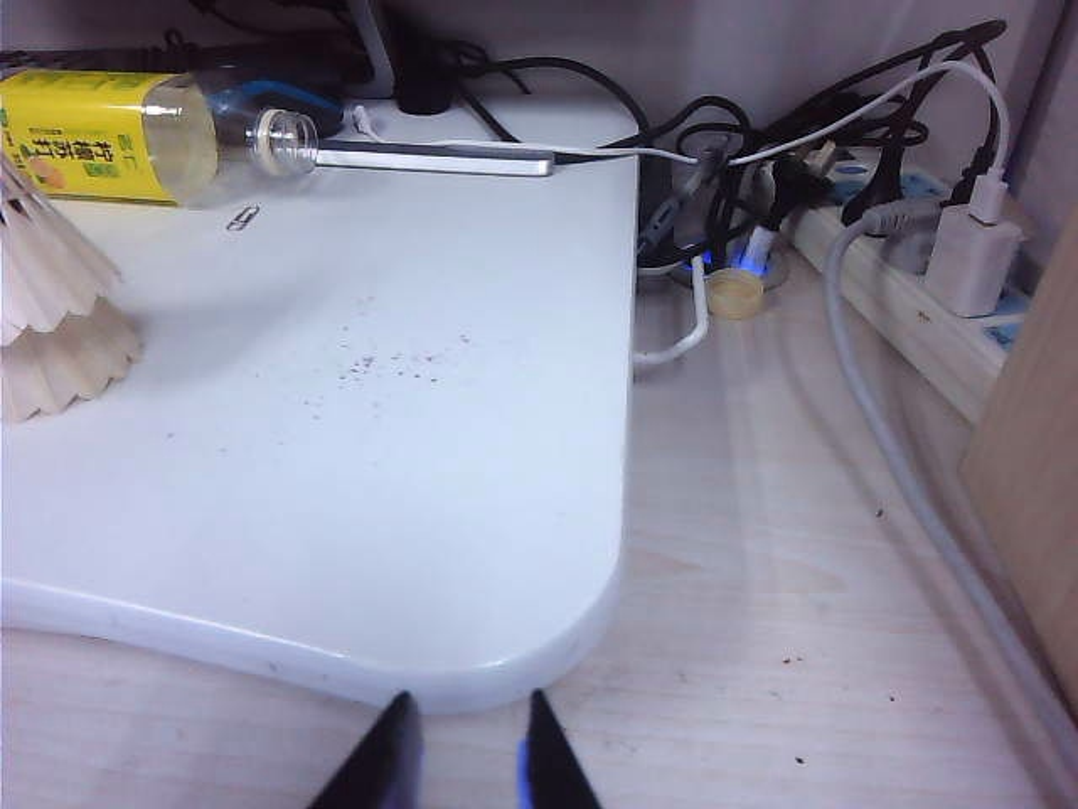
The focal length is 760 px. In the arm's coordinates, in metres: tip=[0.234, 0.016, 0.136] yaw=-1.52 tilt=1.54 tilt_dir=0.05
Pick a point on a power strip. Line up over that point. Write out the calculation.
Power strip: at (952, 342)
Going straight down, the gripper lands: below the picture
Error right in the picture ≈ 0.186 m
Error up in the picture ≈ 0.249 m
Picture right, in the arm's axes = (cos(yaw), sin(yaw)) = (cos(-1.52), sin(-1.52)) = (0.051, -0.999)
Picture up, in the arm's axes = (-sin(yaw), cos(yaw)) = (0.999, 0.051)
Move = error right × picture right + error up × picture up = 0.186 × (0.051, -0.999) + 0.249 × (0.999, 0.051) = (0.258, -0.173) m
Target = tip + move = (0.234, 0.016) + (0.258, -0.173) = (0.492, -0.157) m
Distance to move = √(0.258² + (-0.173)²) = 0.311 m
Lined up already (within 0.02 m)? 0.311 ≥ 0.02, so no
